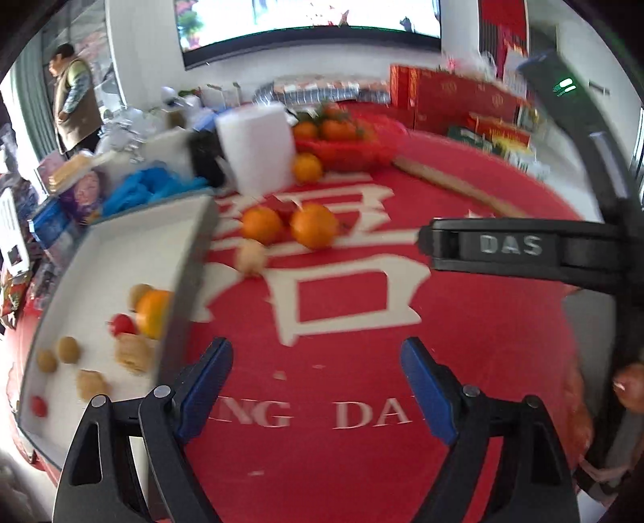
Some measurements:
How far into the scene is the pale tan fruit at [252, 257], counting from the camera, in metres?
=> Its depth is about 0.184m.
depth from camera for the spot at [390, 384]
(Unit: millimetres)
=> It's 134mm away.
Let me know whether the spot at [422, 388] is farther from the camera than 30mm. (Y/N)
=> Y
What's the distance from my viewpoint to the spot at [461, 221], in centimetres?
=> 8.1cm or so.
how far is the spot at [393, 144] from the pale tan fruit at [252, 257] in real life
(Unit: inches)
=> I'd say 8.4in.
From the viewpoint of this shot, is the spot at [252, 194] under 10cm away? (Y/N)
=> N
